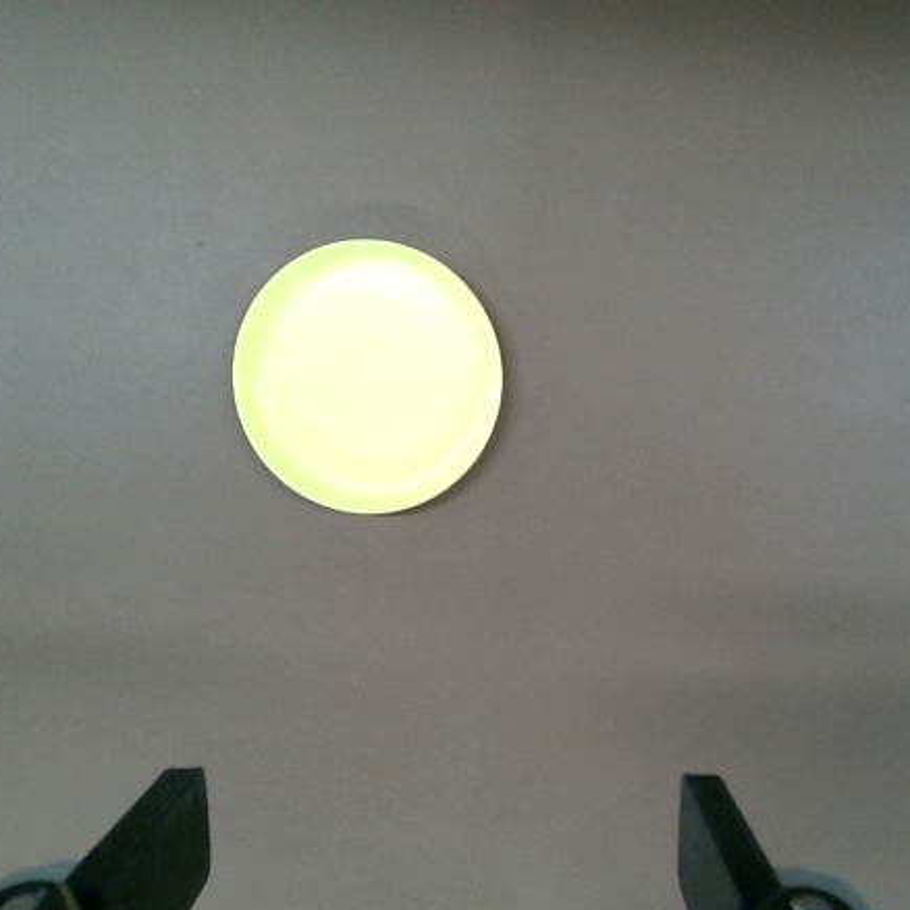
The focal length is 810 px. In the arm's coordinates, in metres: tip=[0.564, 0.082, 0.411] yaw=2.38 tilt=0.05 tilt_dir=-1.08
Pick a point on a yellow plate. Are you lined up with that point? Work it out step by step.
Yellow plate: at (368, 354)
Going straight down, the gripper lands at: (514, 529)
Offset right in the picture: about -0.100 m
Offset up in the picture: about 0.123 m
Picture right, in the arm's axes = (cos(yaw), sin(yaw)) = (cos(2.38), sin(2.38)) = (-0.724, 0.690)
Picture up, in the arm's axes = (-sin(yaw), cos(yaw)) = (-0.690, -0.724)
Move = offset right * picture right + offset up * picture up = -0.100 * (-0.724, 0.690) + 0.123 * (-0.690, -0.724) = (-0.012, -0.158) m
New position = tip + move = (0.564, 0.082) + (-0.012, -0.158) = (0.552, -0.076) m
Length of the move = sqrt((-0.012)^2 + (-0.158)^2) = 0.158 m
Lined up (within 0.02 m)? 0.158 >= 0.02, so no
